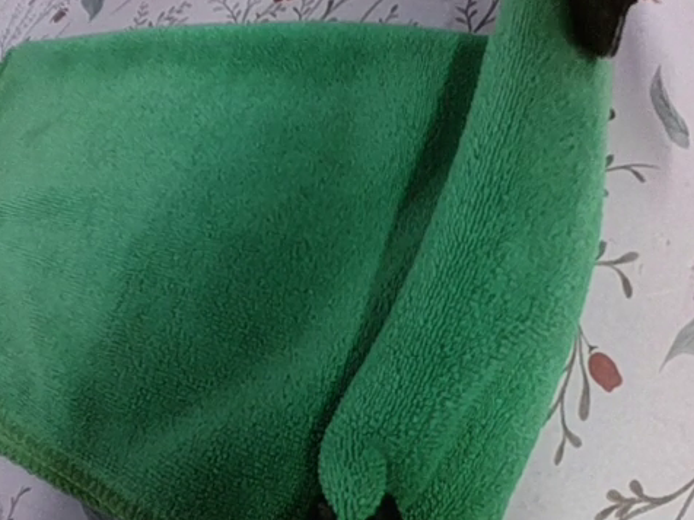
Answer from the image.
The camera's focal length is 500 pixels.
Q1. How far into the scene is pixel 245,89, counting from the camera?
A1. ~14.1 centimeters

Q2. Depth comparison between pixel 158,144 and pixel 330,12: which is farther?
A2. Pixel 330,12

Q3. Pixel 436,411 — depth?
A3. ~8.6 centimeters

